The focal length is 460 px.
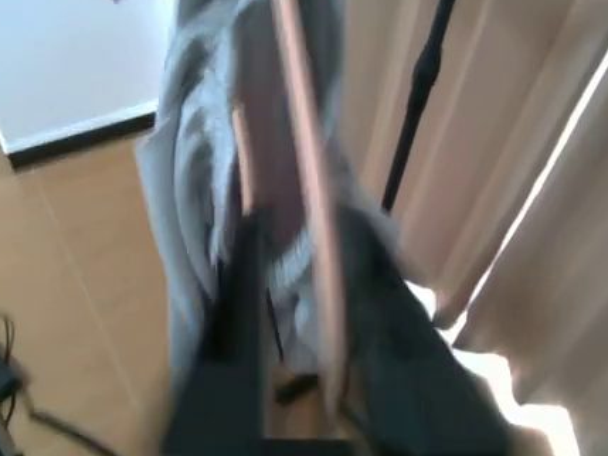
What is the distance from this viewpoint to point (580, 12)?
0.69 metres

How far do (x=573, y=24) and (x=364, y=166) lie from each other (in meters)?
0.57

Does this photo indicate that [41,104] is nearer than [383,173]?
No

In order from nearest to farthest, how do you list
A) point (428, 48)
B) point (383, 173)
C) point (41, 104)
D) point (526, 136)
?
1. point (428, 48)
2. point (526, 136)
3. point (383, 173)
4. point (41, 104)

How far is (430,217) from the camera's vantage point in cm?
110.6

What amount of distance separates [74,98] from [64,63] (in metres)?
0.14

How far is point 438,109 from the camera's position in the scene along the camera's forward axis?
0.95 meters

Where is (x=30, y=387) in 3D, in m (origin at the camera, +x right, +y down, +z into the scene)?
(-0.681, 0.397, 1.080)

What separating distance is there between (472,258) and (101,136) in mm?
1418

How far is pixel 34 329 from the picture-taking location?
3.911 feet

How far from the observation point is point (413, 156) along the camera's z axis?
106.5 centimetres

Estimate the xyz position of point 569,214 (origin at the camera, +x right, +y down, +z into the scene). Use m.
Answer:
(0.467, -0.023, 0.847)

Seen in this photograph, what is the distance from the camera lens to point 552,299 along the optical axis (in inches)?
37.65

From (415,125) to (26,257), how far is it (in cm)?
124.6

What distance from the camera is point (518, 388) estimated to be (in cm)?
109.6

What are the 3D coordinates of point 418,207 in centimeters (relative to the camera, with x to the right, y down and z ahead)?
(27.1, -4.8, 111.9)

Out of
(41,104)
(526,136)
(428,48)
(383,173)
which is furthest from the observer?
(41,104)

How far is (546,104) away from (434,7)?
26.5cm

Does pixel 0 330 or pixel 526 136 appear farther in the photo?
pixel 0 330

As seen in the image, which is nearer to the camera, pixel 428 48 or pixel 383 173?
pixel 428 48

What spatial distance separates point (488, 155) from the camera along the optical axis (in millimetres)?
914

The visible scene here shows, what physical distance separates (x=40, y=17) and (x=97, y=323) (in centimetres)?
102.9

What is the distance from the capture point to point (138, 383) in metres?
1.10
